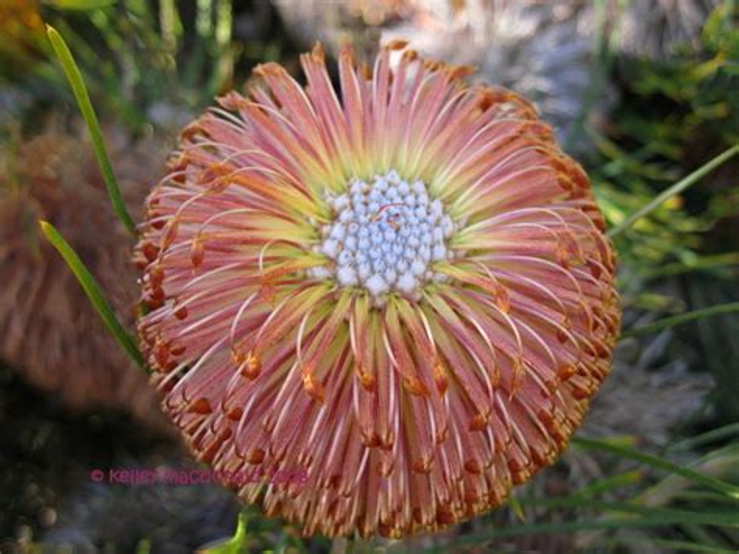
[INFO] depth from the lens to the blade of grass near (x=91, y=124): 245 mm
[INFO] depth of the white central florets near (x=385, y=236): 251 mm
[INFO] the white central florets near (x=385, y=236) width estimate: 21 mm
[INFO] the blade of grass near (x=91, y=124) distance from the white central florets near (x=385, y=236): 55 mm
